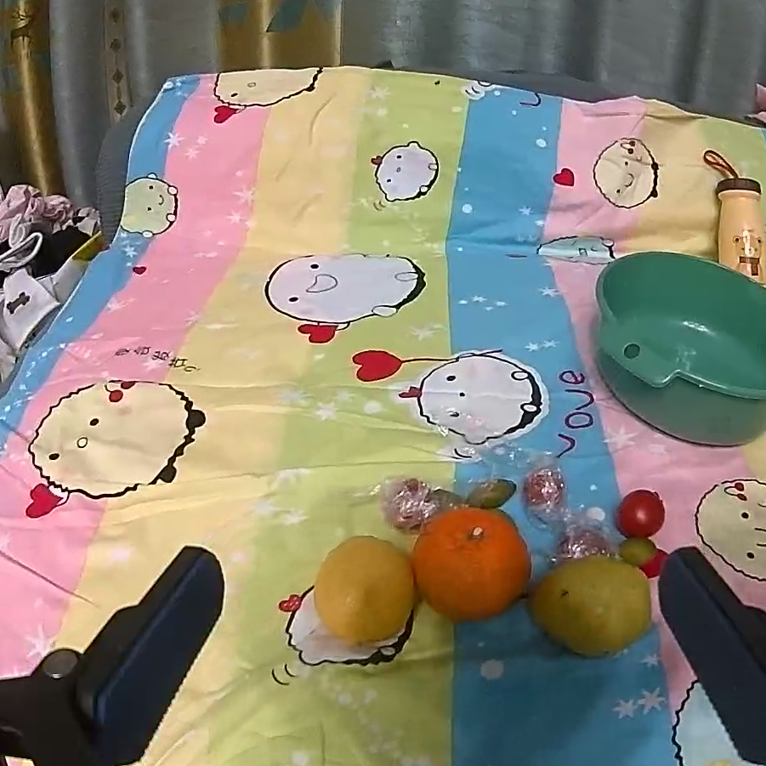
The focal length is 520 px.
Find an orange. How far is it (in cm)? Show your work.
Pixel: (471, 558)
Endpoints: (416, 579), (526, 547)
Size in the image = √((526 − 416)² + (579 − 547)²) = 115 px
Physical size ≈ 6.1 cm
Distance from the camera = focal length × physical size / size in the image = 520 × 6.1 / 115 = 27.6 cm
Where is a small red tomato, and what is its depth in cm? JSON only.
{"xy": [641, 513], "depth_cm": 31.2}
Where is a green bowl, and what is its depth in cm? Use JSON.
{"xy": [702, 351], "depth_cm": 47.4}
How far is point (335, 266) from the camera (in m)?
0.557
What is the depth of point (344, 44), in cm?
83.3
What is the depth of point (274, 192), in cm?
57.9
